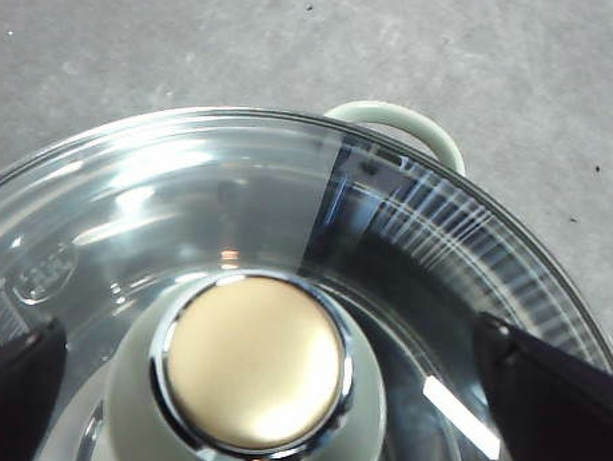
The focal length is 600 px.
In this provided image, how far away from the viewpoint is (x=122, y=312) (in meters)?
0.25

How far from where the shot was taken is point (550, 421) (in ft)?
0.35

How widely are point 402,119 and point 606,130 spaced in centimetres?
25.1

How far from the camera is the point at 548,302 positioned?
0.711ft

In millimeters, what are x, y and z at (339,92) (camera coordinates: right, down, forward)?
(24, -101, 444)

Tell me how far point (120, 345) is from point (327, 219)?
117 millimetres

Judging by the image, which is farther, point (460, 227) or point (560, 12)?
point (560, 12)

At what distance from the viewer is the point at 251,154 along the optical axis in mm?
241

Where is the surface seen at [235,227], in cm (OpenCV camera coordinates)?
(-3.0, -0.1, 25.4)

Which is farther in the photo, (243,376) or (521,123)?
(521,123)

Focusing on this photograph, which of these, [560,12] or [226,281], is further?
[560,12]

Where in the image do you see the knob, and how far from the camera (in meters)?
(254, 362), 0.135 meters

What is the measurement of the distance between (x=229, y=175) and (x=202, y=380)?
4.84 inches

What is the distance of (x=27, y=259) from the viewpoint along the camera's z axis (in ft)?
0.69

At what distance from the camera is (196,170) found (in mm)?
237

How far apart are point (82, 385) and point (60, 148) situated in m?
0.10

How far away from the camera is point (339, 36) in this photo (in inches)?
18.71

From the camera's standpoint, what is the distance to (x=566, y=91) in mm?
473
